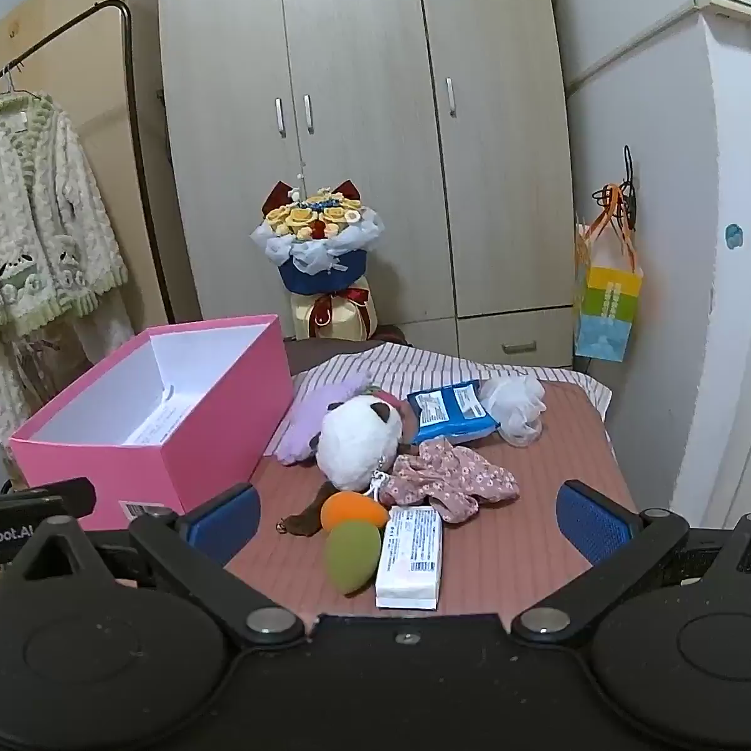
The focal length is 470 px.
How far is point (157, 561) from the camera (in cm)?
6.8
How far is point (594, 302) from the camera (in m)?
0.826
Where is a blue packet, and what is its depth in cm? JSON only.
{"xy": [450, 412], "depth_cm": 46.6}
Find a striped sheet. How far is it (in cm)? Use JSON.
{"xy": [401, 370], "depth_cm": 63.8}
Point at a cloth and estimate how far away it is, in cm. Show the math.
Pixel: (443, 474)
Opposite edges: (394, 466), (516, 497)
Size in pixels = sqrt((516 - 394)**2 + (497 - 466)**2) = 126 px
Actual size ~ 10.6 cm
Depth = focal length * actual size / size in pixels = 470 * 10.6 / 126 = 39.5 cm
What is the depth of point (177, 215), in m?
1.308
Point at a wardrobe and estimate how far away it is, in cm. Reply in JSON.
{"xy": [398, 69], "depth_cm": 97.6}
